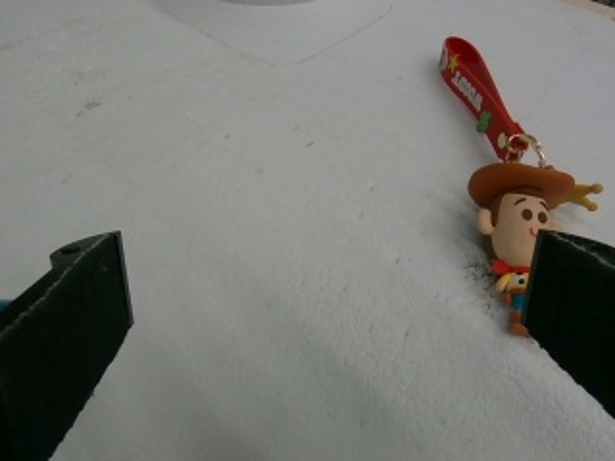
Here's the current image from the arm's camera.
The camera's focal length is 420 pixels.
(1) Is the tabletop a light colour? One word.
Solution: Yes
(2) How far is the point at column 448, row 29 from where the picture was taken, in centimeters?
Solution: about 31.2 cm
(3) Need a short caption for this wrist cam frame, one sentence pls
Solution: A cowboy figure with a red strap lies on a white surface near the gripper's dark fingers.
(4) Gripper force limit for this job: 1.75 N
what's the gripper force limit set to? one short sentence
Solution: The gripper force limit is 1.75 N.
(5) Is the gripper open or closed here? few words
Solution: Open, fingers spread apart
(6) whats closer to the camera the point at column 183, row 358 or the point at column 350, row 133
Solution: the point at column 183, row 358
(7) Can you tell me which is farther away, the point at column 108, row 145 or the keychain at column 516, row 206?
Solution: the point at column 108, row 145
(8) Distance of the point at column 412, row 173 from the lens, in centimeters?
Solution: about 21.5 cm
